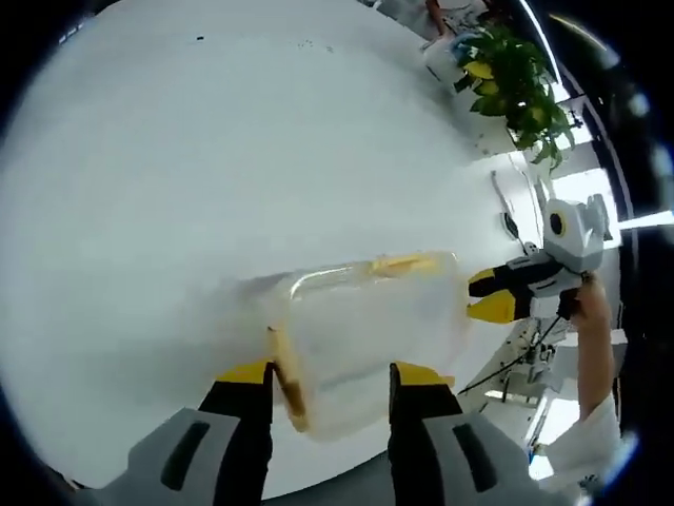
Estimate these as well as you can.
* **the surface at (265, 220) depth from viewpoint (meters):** 0.181
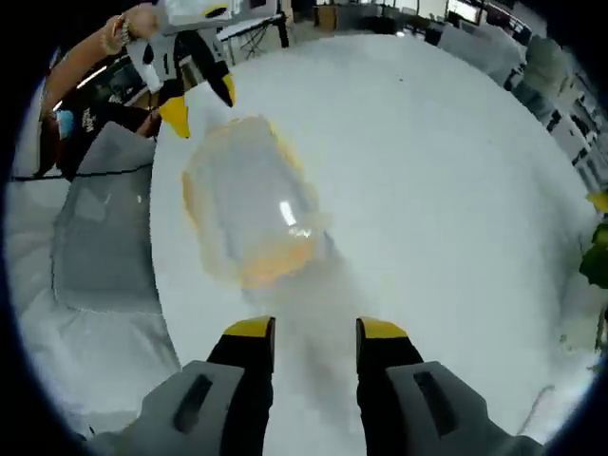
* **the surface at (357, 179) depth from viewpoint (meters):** 0.240
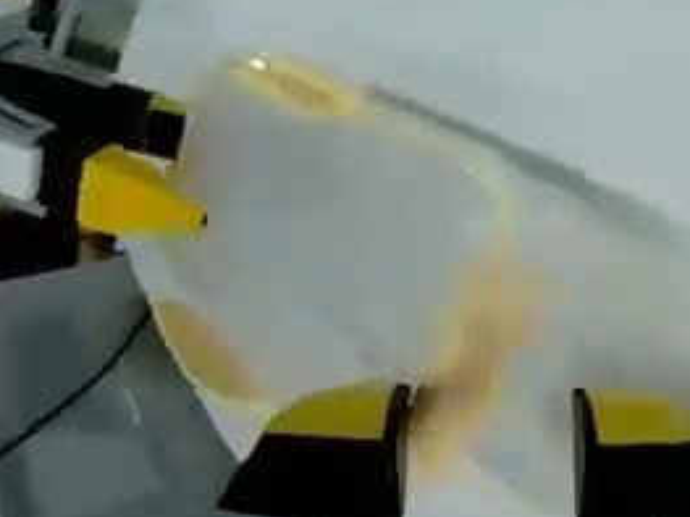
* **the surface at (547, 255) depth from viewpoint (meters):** 0.182
